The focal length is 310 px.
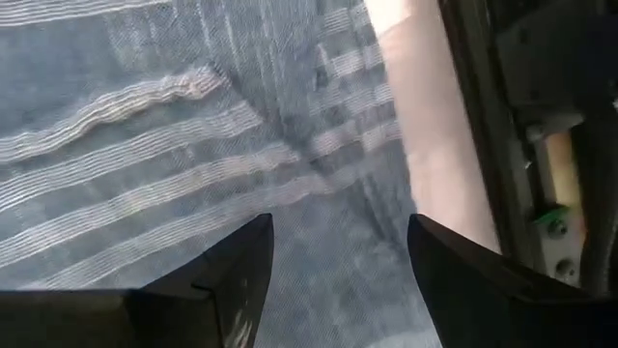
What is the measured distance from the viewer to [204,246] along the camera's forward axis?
0.372ft

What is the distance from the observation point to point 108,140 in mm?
103

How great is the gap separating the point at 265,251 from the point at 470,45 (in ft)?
0.367

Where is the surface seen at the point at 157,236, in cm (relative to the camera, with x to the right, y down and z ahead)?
(-5.4, 2.1, 10.9)

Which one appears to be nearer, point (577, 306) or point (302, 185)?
point (577, 306)

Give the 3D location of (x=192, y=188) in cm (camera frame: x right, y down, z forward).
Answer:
(-4.2, 0.5, 11.1)

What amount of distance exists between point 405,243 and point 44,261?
0.434ft

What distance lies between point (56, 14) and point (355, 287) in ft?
0.469

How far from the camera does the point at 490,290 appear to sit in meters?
0.063

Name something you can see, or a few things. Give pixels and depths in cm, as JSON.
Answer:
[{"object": "striped cloth", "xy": [193, 126], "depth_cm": 10.9}]

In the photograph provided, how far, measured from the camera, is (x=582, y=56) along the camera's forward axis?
88 mm

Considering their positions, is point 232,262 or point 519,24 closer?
point 232,262

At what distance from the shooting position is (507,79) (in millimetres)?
115

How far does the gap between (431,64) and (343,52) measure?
4.0cm

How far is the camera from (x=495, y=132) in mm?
129

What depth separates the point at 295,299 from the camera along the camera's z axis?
0.418 ft

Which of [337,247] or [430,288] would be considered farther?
[337,247]

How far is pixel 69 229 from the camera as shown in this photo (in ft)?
0.336
